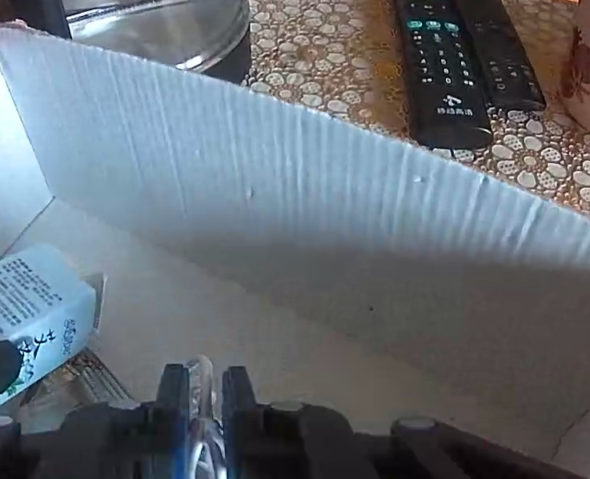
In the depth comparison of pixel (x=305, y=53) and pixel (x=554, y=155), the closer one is pixel (x=554, y=155).
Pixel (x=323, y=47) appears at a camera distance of 14.9 inches.
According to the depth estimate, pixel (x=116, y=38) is 11.3 inches from the camera.
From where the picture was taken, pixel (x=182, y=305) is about 10.2 inches away.
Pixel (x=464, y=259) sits 7.0 inches from the camera.
